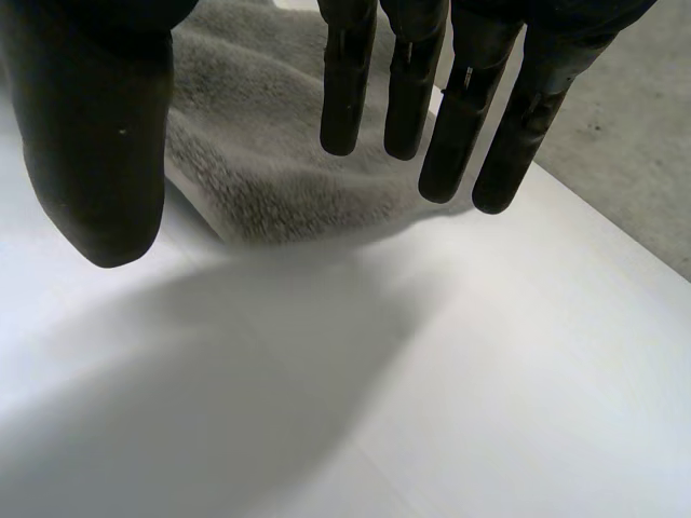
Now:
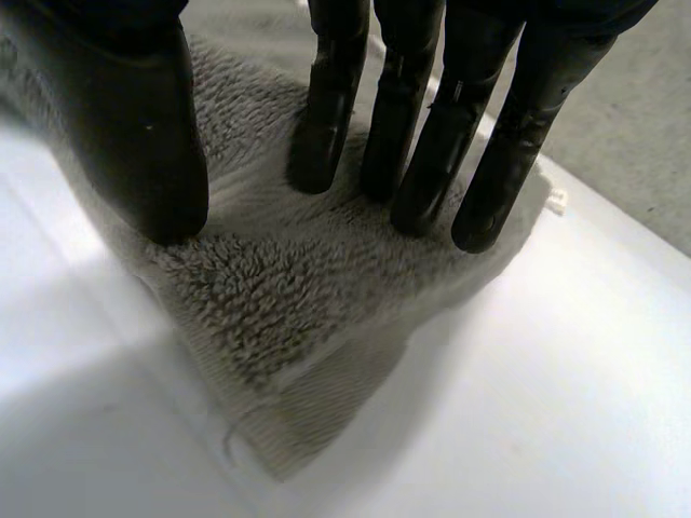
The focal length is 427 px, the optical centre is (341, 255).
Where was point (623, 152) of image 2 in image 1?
[664, 206]
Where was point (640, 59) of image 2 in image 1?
[687, 124]
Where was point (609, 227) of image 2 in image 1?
[652, 281]
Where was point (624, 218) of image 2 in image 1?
[662, 268]
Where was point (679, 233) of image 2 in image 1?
out of view
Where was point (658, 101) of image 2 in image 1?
out of view
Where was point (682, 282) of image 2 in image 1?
out of view
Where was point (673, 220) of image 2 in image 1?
out of view
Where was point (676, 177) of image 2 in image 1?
out of view
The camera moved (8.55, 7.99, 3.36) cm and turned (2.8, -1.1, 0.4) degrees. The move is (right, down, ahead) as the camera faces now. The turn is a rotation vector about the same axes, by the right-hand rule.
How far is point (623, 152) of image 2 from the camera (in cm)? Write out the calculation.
In image 1: (664, 206)
Lens distortion: small
Corrected for the turn = (664, 206) rotated by (-2.8, 1.1, -0.4) degrees = (675, 224)
Disparity in y = 224 - 152 = 72 px
Pixels from centre = 224 - 255 = -31 px
Depth = (focal length * move down - pixels from centre * move ahead) / disparity = (427 * 7.99 - (-31) * 3.36) / 72 = (3411.73 - (-104.16)) / 72 = 3515.89 / 72 = 48.8 cm
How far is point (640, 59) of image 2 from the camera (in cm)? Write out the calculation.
In image 1: (687, 124)
Lens distortion: small
Corrected for the turn = (687, 124) rotated by (-2.8, 1.1, -0.4) degrees = (695, 142)
Disparity in y = 142 - 59 = 83 px
Pixels from centre = 142 - 255 = -113 px
Depth = (focal length * move down - pixels from centre * move ahead) / disparity = (427 * 7.99 - (-113) * 3.36) / 83 = (3411.73 - (-379.68)) / 83 = 3791.41 / 83 = 45.7 cm
